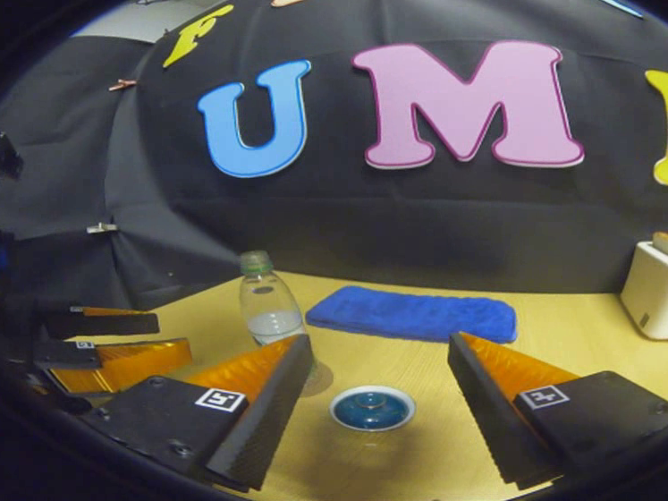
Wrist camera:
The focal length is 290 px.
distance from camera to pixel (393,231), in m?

Depth: 0.577 m.

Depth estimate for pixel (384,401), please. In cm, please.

27.2 cm.

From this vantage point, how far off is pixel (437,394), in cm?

Looks like 30.3 cm.

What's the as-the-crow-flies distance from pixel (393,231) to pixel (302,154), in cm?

~27.7 cm

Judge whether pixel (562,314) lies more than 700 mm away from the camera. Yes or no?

no

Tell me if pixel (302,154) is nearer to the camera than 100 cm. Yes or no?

yes

